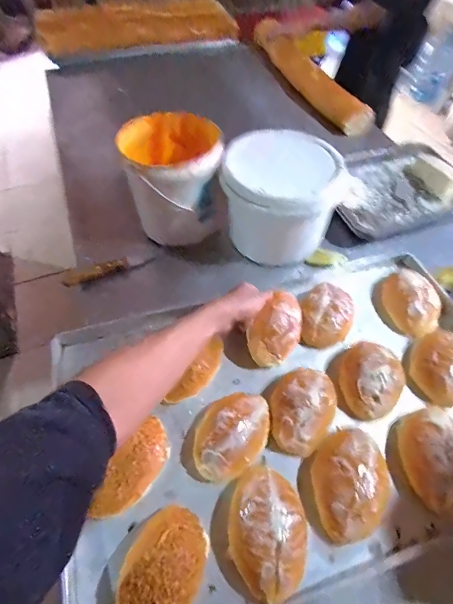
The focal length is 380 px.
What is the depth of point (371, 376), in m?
0.560
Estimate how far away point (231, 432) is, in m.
0.512
